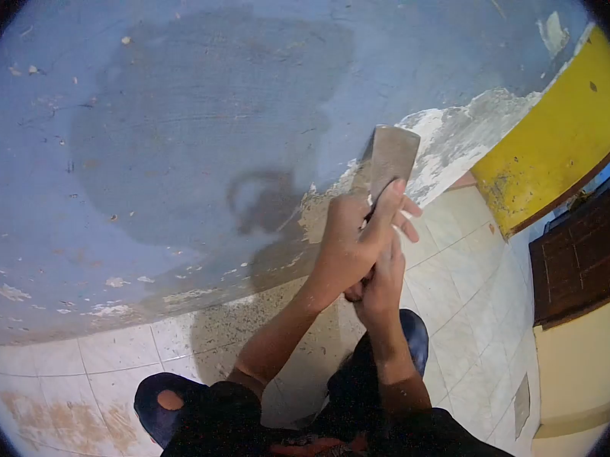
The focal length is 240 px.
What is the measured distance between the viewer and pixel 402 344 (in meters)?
0.26

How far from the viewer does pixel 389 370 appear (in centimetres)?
27.4

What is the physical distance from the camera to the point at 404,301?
2.700 ft

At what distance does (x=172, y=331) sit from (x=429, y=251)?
1.10 metres

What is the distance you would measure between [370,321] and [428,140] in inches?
9.03

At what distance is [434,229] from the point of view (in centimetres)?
110.8

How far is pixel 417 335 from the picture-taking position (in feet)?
1.18

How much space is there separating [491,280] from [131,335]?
1.86 m

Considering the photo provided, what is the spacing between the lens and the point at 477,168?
5.038ft

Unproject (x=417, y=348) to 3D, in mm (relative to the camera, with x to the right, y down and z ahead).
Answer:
(203, 214, 346)

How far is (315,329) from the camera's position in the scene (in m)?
0.69

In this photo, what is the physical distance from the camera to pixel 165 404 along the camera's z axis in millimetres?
193

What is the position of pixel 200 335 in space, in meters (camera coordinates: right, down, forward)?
(-0.305, 0.311, 0.588)

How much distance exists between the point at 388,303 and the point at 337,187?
146 millimetres

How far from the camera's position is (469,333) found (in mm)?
875

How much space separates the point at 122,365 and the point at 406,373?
762 millimetres

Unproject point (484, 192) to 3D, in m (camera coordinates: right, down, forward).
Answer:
(1.488, -0.308, 1.515)
